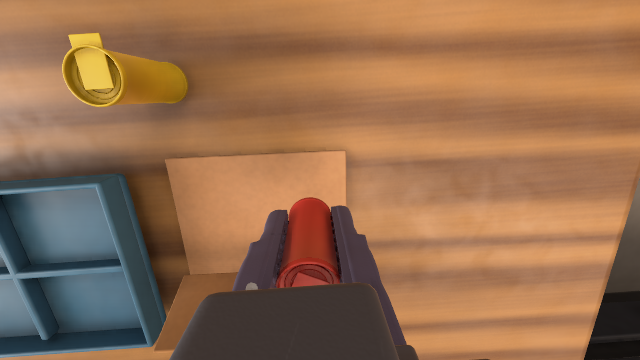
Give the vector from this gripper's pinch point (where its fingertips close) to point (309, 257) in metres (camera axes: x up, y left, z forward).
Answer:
(-0.006, -0.002, -0.060)

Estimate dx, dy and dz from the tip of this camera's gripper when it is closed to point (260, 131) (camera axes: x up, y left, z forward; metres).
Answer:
(0.062, 0.039, 0.038)

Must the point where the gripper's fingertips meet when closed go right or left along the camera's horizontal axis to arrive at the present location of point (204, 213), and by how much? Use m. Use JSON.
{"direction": "left", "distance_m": 0.088}

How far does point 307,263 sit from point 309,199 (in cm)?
6.7

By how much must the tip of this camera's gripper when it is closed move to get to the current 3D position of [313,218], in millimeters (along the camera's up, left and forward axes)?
(4, -3, -24)

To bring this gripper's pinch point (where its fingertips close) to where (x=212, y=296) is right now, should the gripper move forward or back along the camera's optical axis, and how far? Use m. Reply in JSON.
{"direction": "back", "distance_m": 0.120}

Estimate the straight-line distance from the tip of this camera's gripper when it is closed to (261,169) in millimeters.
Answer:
68

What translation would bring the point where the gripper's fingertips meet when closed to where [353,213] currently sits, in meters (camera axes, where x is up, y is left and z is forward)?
(-0.003, -0.035, 0.060)

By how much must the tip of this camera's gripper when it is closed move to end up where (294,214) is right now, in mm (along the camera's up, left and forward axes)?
(5, 9, -11)

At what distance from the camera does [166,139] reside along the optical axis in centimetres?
20.4

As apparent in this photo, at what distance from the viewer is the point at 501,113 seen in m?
0.20

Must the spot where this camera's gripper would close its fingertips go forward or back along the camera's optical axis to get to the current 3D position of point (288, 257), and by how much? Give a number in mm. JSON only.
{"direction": "back", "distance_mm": 53}

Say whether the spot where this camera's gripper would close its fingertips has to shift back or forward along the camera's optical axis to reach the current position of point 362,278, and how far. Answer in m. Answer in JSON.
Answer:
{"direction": "back", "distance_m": 0.070}

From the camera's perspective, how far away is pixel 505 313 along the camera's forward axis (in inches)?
10.38

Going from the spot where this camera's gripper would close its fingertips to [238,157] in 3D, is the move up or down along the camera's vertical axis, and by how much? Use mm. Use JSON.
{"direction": "up", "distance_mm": 42}

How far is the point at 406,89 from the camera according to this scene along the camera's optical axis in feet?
0.65

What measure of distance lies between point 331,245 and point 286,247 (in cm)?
2.1

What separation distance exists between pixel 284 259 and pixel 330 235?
0.097ft

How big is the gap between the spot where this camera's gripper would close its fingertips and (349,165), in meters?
0.07

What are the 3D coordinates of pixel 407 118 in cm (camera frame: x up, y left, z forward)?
(4.7, -6.7, 20.5)
